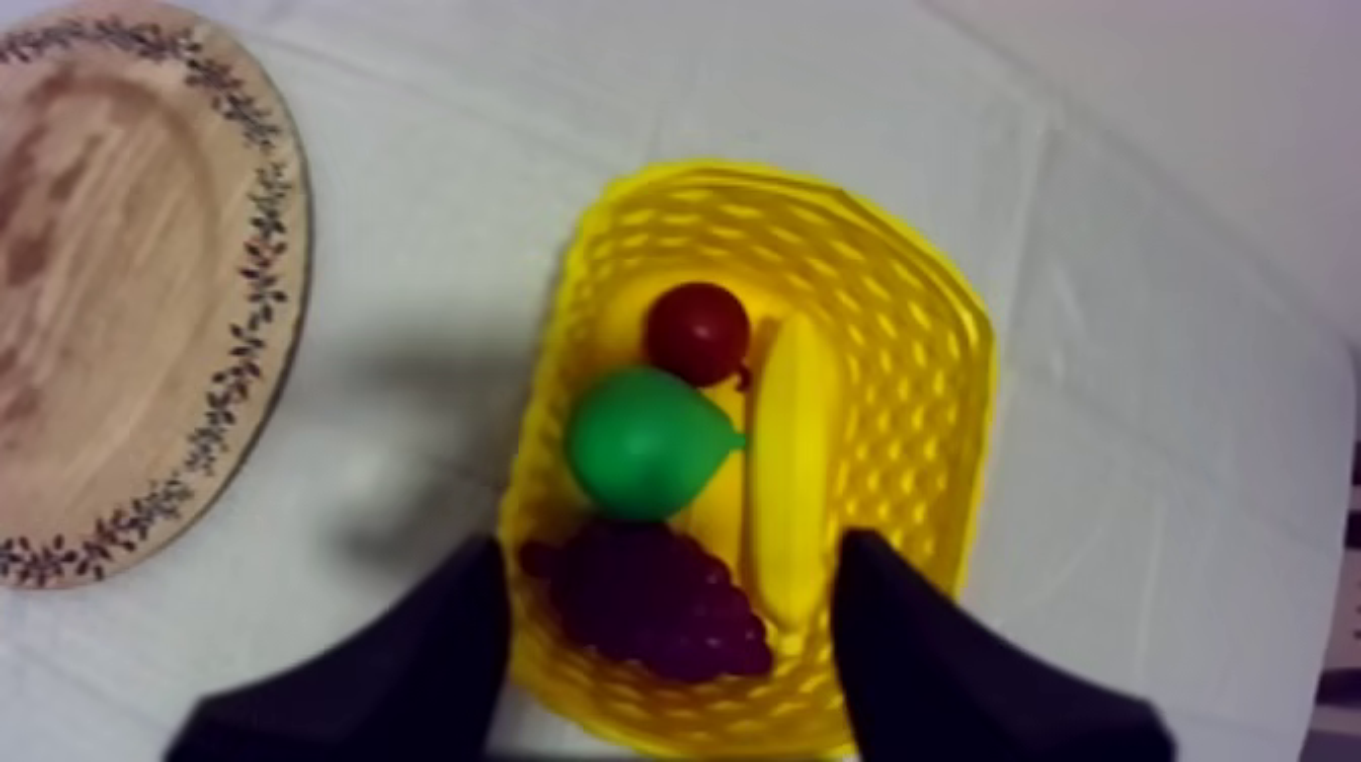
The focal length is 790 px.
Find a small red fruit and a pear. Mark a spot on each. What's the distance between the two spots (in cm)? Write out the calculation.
Small red fruit: pixel (699, 331), depth ≈ 33.4 cm
Pear: pixel (645, 444), depth ≈ 30.5 cm
Offset in the image plane ≈ 5.0 cm
Depth offset = 33.4 - 30.5 = 2.9 cm
Distance = sqrt(offset in the image plane^2 + depth offset^2) = sqrt(5.0^2 + 2.9^2) = 5.8 cm
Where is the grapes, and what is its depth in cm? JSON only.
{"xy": [649, 600], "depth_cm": 30.3}
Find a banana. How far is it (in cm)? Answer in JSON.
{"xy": [790, 456], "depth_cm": 35.3}
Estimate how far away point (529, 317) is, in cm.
35.5
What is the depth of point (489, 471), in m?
0.341
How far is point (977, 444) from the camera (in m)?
0.305
